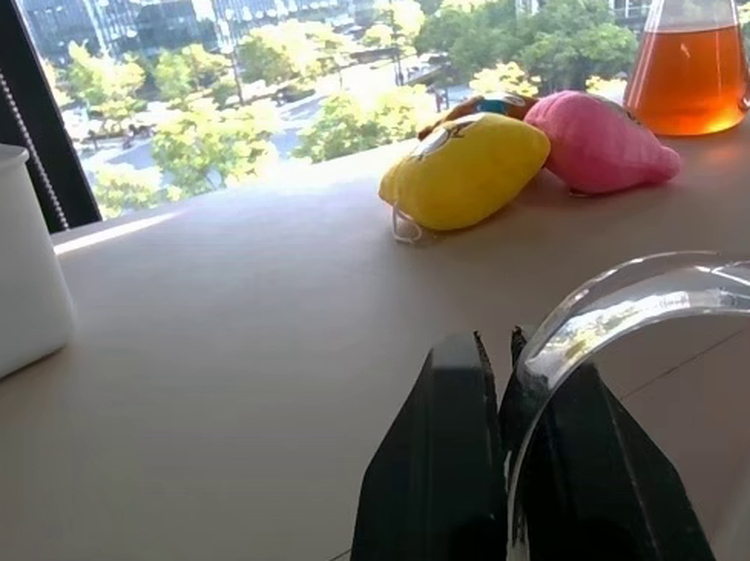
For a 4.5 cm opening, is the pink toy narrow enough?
no
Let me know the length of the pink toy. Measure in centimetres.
8.9 cm
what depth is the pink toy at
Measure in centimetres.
40.0 cm
